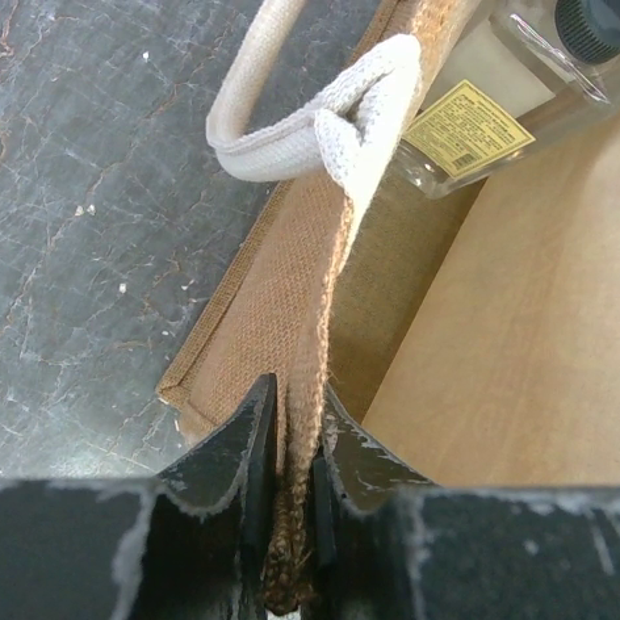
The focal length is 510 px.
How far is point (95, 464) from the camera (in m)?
0.31
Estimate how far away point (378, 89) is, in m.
0.11
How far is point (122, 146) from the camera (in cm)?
32.3
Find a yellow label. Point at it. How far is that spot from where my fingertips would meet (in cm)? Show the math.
Where the fingertips would meet: at (290, 380), depth: about 14.9 cm
Yellow label: at (464, 132), depth: about 29.2 cm
Forward = object depth - fingertip depth = 29.2 - 14.9 = 14.3 cm
Right of the fingertips: about 9.7 cm
Down from the fingertips: about -12.3 cm
Total distance = sqrt(forward^2 + right^2 + down^2) = sqrt(14.3^2 + 9.7^2 + (-12.3)^2) = 21.2 cm
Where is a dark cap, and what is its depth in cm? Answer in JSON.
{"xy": [598, 29], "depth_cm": 20.6}
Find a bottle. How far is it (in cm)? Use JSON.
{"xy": [536, 71], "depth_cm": 23.3}
